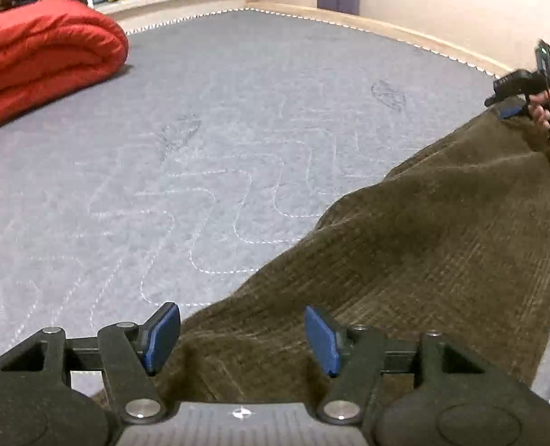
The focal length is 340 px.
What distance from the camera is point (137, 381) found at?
66 mm

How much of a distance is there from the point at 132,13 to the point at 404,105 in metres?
1.112

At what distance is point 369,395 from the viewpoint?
0.066 meters

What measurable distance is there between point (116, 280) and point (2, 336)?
4.87 inches

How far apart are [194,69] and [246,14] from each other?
790mm

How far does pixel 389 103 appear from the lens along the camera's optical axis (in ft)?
1.835

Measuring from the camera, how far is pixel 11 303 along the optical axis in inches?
9.29

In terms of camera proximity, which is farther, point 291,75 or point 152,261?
point 291,75

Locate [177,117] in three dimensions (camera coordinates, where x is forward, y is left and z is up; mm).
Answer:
(507, 153, 171)

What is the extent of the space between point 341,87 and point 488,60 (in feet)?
2.081

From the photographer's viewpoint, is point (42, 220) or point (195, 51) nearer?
point (42, 220)

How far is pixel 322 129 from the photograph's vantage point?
47.4cm

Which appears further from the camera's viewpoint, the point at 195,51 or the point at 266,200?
the point at 195,51

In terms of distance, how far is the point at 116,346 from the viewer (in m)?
0.082

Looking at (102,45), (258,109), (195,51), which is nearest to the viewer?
(258,109)

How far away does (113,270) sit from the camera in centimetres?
27.5

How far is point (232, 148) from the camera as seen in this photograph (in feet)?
1.418

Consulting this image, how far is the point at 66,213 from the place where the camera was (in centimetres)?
33.2

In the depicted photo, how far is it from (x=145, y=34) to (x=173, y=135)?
0.898m

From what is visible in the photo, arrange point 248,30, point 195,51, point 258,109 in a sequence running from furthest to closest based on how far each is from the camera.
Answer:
point 248,30 > point 195,51 > point 258,109

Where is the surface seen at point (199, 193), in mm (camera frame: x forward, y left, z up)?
(362, 82, 33)

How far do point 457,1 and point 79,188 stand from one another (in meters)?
1.494

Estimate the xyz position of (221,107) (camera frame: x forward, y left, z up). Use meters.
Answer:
(0.529, 0.086, 0.190)
